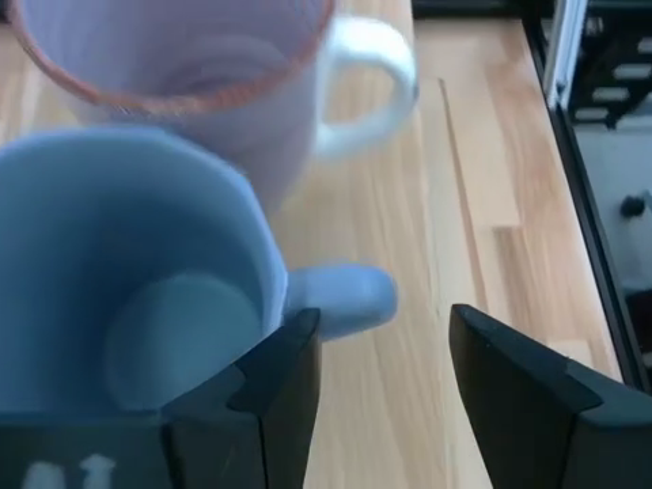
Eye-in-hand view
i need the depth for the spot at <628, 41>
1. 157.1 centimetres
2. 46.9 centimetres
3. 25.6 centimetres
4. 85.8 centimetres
2.
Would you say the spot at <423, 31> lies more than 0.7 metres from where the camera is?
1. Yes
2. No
2.
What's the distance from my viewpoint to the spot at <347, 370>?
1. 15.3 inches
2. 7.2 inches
2.
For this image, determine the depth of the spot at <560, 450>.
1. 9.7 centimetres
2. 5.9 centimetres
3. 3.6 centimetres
2.
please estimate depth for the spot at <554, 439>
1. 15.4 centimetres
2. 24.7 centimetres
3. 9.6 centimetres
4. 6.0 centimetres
4.
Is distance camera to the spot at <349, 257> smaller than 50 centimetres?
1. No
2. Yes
2.
